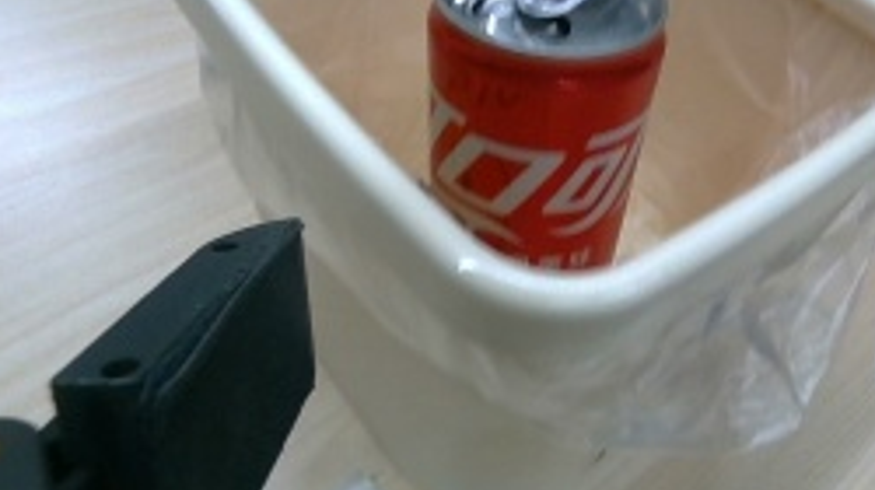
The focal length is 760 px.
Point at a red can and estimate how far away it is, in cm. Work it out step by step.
Location: (544, 106)
Opposite edges: (432, 73), (642, 126)
Apparent size = sqrt((642 - 432)**2 + (126 - 73)**2) = 217 px
True size ~ 5.1 cm
Distance from the camera = focal length * true size / apparent size = 760 * 5.1 / 217 = 17.9 cm
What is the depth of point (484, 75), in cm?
16.6
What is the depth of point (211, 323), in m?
0.074
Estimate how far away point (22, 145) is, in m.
0.327
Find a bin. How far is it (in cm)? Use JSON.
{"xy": [327, 187], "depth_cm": 15.2}
